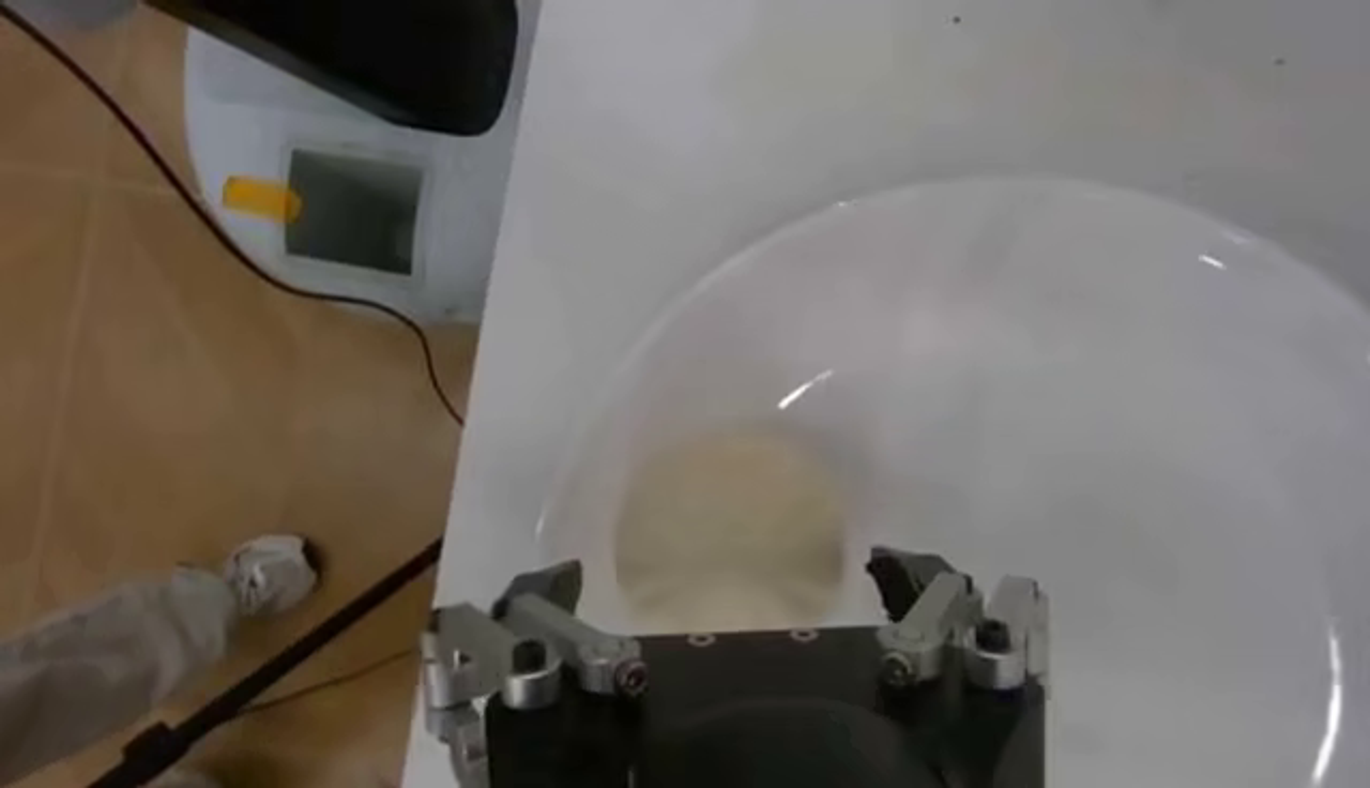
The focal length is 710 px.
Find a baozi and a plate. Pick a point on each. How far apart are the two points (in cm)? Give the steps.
Baozi: pixel (724, 521), depth ≈ 25.1 cm
Plate: pixel (1071, 322), depth ≈ 24.4 cm
Gap in the image plane ≈ 13.9 cm
Depth gap = 25.1 − 24.4 = 0.7 cm
Straight-line distance = √(gap in the image plane² + depth gap²) = √(13.9² + 0.7²) = 13.9 cm
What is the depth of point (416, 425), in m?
1.06
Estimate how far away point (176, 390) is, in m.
1.11
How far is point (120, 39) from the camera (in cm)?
110.6
